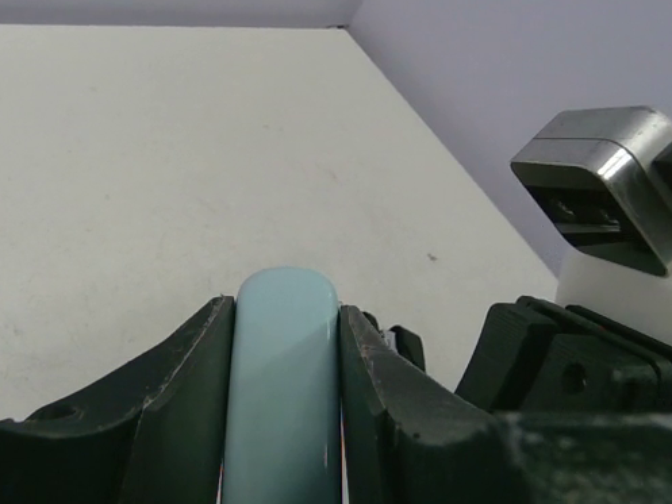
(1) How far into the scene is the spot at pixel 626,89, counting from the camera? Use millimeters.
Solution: 623 millimeters
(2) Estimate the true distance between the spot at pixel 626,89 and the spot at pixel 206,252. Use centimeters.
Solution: 51 centimeters
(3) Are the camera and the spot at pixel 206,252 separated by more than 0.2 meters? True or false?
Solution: True
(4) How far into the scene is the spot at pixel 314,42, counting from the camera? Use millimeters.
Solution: 747 millimeters
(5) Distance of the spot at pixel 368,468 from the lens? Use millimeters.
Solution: 76 millimeters
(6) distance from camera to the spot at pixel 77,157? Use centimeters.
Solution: 43 centimeters
